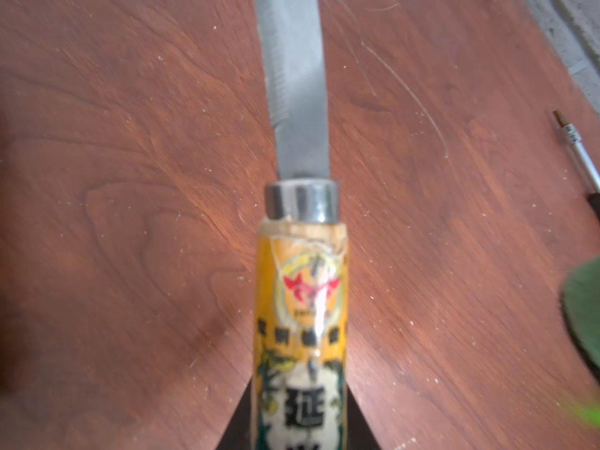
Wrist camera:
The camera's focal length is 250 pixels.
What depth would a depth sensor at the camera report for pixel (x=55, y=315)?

118 mm.

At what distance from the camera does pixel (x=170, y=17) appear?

165 mm.

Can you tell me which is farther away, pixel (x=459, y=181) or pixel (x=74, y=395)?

Pixel (x=459, y=181).

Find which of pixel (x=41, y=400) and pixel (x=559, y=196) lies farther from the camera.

Pixel (x=559, y=196).

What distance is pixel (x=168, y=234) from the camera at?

140 mm.

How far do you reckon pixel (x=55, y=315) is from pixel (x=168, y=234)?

60 mm.

